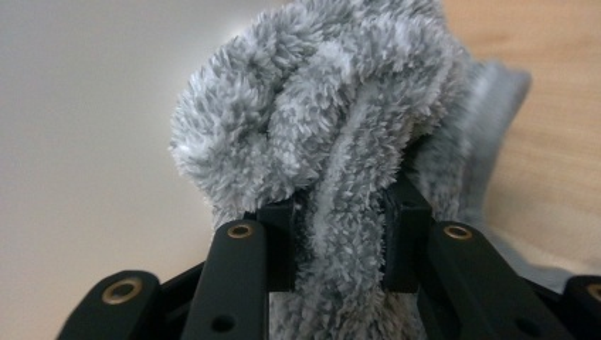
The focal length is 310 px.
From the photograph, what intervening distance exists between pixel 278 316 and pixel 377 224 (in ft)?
0.124

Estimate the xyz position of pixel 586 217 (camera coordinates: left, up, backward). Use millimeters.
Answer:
(-108, -18, -115)

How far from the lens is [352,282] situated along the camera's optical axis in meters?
0.081

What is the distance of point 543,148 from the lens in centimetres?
13.4

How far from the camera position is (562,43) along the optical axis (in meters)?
0.161

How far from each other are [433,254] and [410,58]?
4.9 centimetres

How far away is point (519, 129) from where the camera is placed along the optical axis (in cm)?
14.2

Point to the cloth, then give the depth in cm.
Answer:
[319,121], 7.8 cm

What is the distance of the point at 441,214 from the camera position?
9.6cm

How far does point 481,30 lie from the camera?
18.4 centimetres

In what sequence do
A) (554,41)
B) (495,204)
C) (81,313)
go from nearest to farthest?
(81,313)
(495,204)
(554,41)

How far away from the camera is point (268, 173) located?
81 mm

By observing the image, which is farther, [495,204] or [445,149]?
[495,204]

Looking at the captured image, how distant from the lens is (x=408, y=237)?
7.8 cm

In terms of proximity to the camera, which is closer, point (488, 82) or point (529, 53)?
point (488, 82)

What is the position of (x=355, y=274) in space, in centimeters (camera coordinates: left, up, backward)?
(-1.5, -2.8, -8.1)

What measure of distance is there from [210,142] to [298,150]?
23 millimetres
